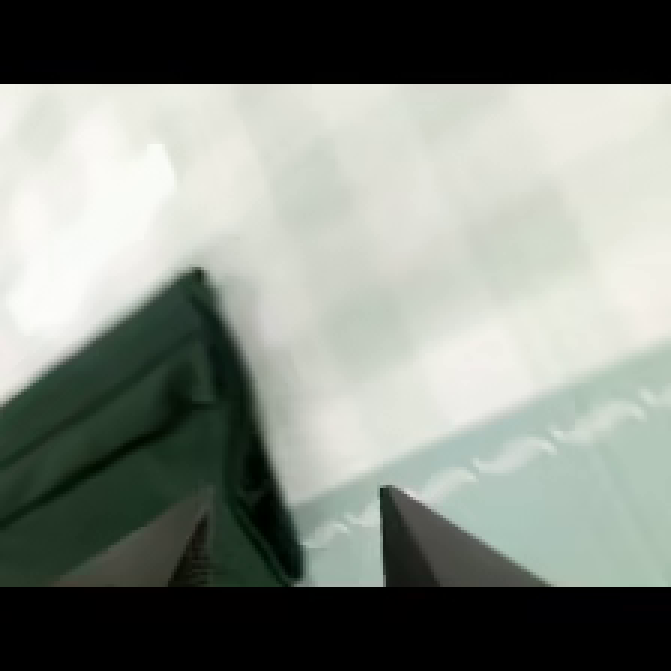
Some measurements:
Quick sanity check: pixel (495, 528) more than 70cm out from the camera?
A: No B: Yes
A
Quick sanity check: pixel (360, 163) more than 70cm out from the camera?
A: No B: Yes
A
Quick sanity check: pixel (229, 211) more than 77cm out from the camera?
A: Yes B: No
B
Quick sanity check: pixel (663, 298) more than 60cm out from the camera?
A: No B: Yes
A
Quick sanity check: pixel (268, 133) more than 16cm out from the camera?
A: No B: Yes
B
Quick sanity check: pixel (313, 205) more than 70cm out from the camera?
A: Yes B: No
B
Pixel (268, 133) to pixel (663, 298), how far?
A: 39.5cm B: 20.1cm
B
